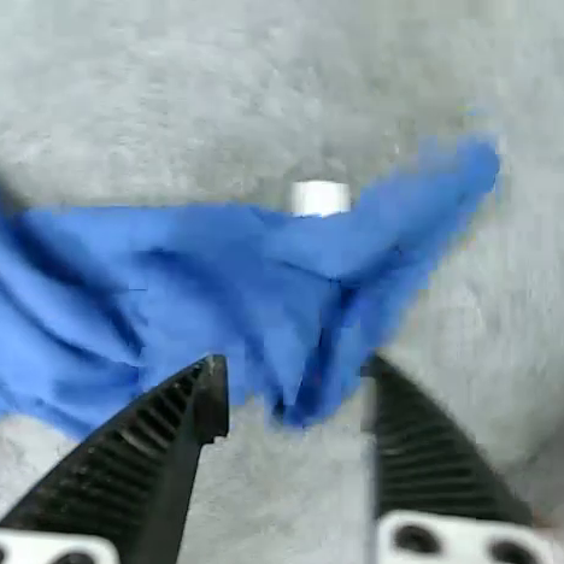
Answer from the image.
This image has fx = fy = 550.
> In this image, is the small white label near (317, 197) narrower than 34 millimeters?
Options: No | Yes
Yes
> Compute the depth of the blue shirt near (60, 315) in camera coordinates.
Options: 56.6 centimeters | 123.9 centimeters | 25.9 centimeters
25.9 centimeters
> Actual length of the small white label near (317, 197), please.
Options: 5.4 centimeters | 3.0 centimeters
3.0 centimeters
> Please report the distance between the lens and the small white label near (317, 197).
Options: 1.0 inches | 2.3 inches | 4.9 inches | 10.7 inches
10.7 inches
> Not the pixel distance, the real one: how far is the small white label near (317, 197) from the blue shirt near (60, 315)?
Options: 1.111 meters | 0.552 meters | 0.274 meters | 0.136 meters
0.136 meters
